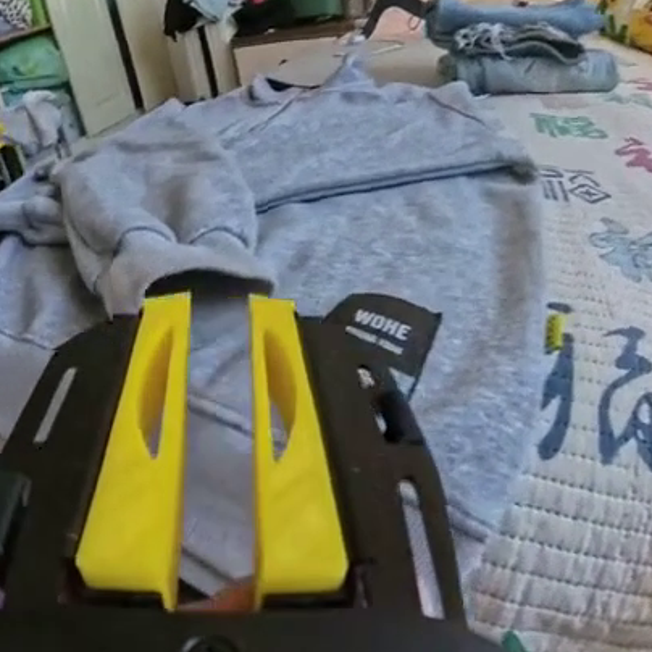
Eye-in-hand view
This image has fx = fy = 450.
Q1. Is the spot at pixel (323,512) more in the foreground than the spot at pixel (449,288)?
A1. yes

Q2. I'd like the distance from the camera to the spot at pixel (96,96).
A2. 218.1 cm

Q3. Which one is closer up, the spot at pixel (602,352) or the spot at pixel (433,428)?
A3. the spot at pixel (433,428)

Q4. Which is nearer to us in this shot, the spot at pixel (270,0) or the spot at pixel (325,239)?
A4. the spot at pixel (325,239)

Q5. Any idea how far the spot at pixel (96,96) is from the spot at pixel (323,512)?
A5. 282.8 cm

